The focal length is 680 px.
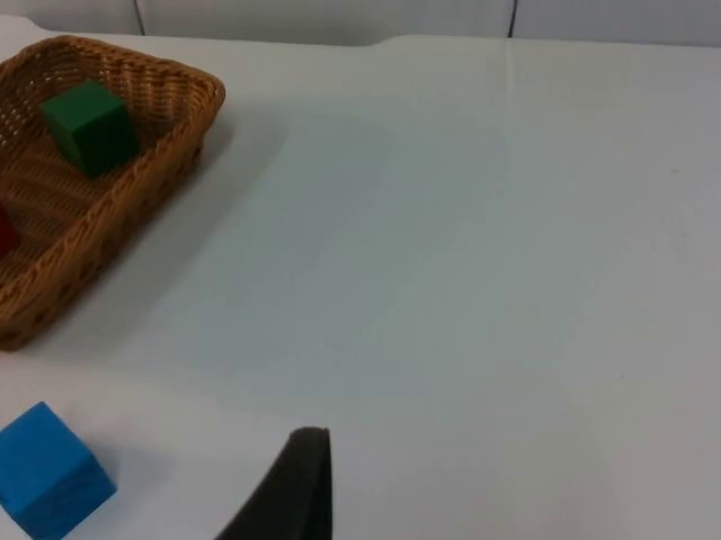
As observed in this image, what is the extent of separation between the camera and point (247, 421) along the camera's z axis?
43.4 centimetres

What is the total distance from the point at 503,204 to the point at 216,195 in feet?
0.772

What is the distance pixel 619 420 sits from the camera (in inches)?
17.02

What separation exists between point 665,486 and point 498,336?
0.445 ft

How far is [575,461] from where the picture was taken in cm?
41.5

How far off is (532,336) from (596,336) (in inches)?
1.72

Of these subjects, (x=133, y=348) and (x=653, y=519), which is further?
(x=133, y=348)

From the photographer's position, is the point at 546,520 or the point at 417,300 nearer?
the point at 546,520

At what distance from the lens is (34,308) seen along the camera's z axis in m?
0.450

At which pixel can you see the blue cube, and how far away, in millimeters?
(49, 468), 365 millimeters

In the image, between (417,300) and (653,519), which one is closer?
(653,519)

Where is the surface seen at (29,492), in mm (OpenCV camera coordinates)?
(-170, 105, 357)

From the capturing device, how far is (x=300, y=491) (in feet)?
0.307

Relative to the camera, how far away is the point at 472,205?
0.559 meters

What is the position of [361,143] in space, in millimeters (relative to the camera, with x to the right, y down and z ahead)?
(2, -130, 611)

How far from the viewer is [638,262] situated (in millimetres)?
517

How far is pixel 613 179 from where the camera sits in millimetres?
576

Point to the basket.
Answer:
(136,186)

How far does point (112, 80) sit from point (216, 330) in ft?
0.894
